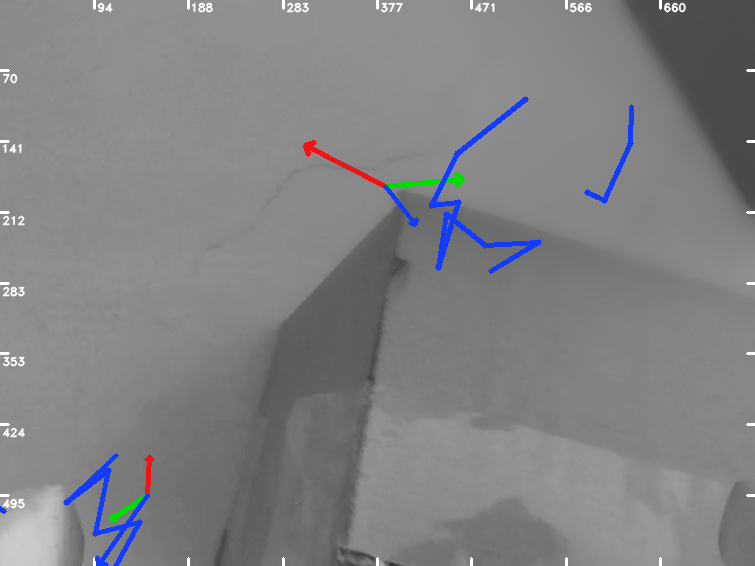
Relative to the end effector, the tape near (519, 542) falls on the right.
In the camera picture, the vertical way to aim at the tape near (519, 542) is down.
